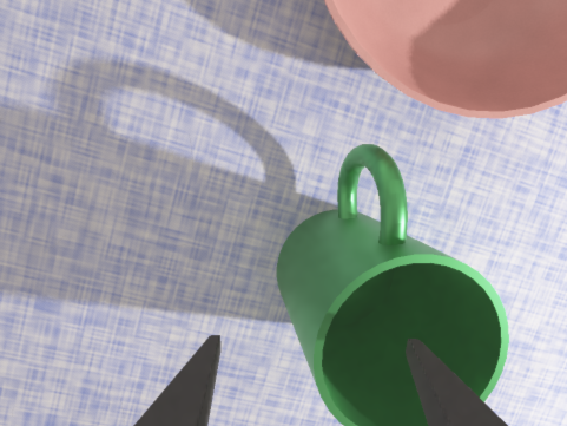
**i need the depth for the mug located at (384, 307)
Report lengths in centimetres. Return JSON.**
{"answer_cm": 23.9}

**What's the 3D distance the mug located at (384, 307) to pixel (469, 142)? Report lengths in centimetres. Return JSON.**
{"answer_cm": 10.7}

**What depth would a depth sensor at the camera report for pixel (463, 38)? Report lengths in centimetres. Return JSON.**
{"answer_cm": 22.5}

**Is pixel (46, 216) nearer the camera than pixel (513, 203), or is it the reverse? Return JSON.**
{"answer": "pixel (46, 216)"}

**I'd like the distance from the camera to pixel (241, 148). Report lengths in centimetres. Return JSON.**
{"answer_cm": 22.2}

**Looking at this photo, what's the depth of pixel (176, 256)? Report lengths in centimetres. Return JSON.**
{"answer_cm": 22.6}

